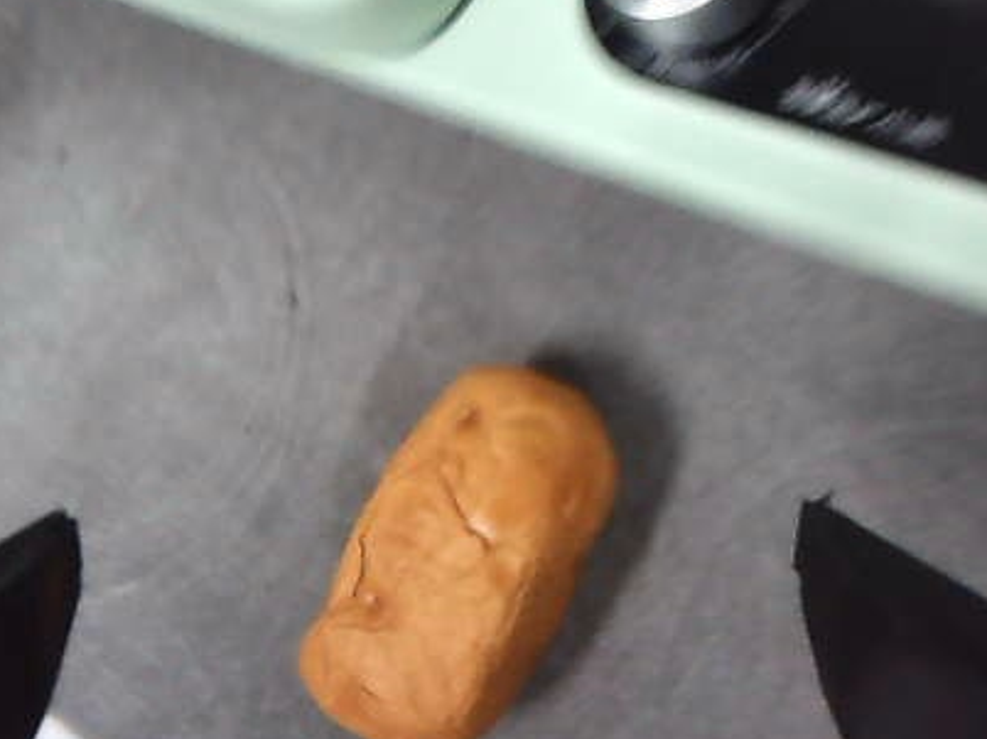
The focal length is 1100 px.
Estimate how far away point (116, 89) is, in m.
0.380
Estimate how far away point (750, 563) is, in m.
0.263
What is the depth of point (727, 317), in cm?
27.8
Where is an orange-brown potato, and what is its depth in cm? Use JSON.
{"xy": [484, 514], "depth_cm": 24.5}
